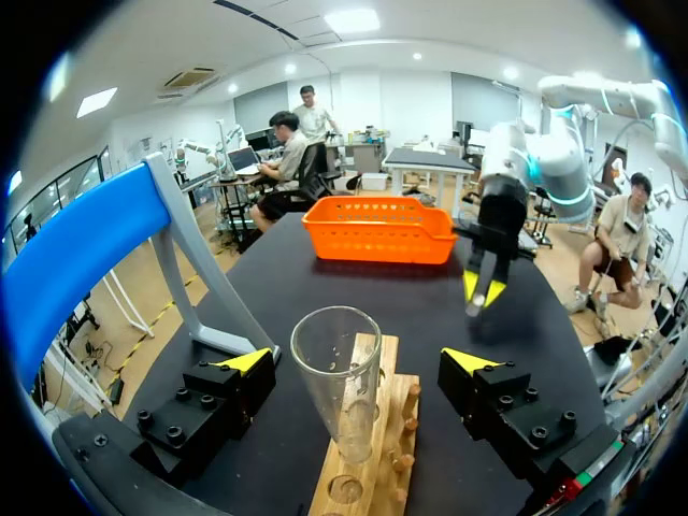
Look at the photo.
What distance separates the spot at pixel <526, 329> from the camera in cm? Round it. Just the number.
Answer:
27
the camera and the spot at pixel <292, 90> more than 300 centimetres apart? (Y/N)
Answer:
Y
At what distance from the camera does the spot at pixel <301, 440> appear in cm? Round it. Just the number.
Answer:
18
